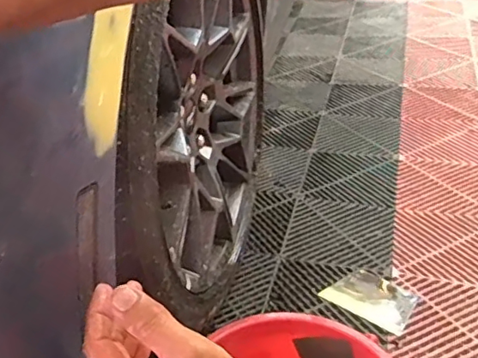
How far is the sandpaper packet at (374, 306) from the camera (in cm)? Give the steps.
Endpoints: (320, 291), (403, 332)
Physical span ≈ 15.6 cm
Span in the image = √((403 − 320)² + (332 − 291)²) = 93 px
Focal length ≈ 550 px
Distance = focal length × physical span ÷ span in the image = 550 × 15.6 ÷ 93 = 92.3 cm
